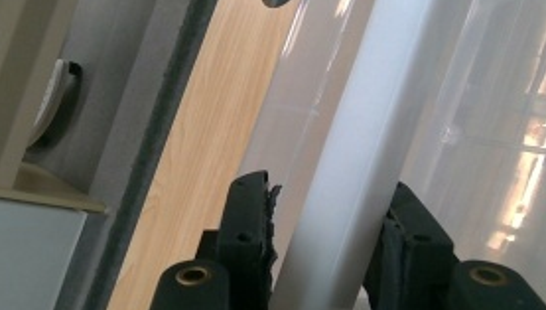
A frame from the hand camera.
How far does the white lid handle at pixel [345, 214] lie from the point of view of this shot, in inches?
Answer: It's roughly 3.4 inches from the lens.
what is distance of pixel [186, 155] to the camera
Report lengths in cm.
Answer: Looks like 46.2 centimeters.
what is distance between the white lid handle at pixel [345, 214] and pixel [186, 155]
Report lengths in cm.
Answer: Close to 39.1 centimeters.
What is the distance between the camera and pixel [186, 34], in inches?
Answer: About 57.9 inches.
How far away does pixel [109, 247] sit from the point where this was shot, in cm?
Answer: Estimated at 143.4 centimeters.
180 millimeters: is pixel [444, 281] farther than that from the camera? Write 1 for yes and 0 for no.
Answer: 0
